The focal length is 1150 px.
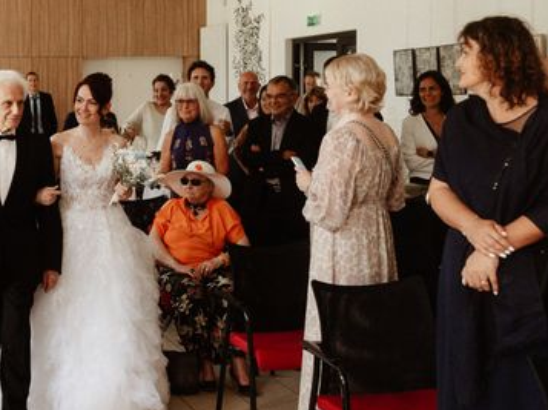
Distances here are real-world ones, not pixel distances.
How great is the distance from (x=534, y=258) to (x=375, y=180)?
139cm

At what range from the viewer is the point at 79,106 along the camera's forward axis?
5.39 m

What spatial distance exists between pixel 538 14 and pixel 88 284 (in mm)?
5488

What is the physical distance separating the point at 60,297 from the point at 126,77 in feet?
46.8

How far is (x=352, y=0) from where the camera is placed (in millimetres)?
13057

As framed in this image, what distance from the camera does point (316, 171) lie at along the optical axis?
4.93 m

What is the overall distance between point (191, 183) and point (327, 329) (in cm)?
233

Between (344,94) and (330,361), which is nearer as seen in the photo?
(330,361)

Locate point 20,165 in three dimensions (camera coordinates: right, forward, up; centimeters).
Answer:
(-116, 526, 18)

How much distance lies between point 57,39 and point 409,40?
8676 mm

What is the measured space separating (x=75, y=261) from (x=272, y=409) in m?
1.43

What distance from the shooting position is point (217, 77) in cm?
1828

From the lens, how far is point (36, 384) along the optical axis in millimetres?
5398

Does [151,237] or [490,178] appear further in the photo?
[151,237]

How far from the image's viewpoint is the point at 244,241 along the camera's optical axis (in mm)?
6520

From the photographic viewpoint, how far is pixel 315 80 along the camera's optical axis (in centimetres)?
1167

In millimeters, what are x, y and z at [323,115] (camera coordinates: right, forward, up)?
(381, 8995, 690)

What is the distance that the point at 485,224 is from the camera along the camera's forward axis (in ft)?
11.7

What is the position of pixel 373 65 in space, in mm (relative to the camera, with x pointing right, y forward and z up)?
(419, 4885, 586)

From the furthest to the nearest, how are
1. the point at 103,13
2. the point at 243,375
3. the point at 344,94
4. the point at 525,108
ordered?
the point at 103,13, the point at 243,375, the point at 344,94, the point at 525,108

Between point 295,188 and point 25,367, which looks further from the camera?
point 295,188

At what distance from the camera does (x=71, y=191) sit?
17.9ft

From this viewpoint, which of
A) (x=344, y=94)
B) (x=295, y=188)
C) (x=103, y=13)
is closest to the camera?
(x=344, y=94)
